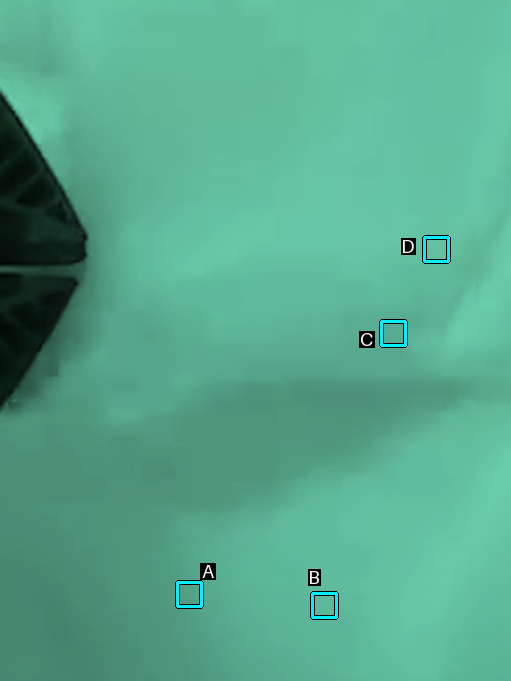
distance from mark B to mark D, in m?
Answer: 0.050 metres.
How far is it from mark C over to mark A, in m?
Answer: 0.048 metres.
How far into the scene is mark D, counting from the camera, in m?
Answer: 0.124 metres.
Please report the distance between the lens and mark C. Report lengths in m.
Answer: 0.126 metres.
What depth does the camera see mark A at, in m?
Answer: 0.136 metres.
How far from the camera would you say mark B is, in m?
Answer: 0.129 metres.
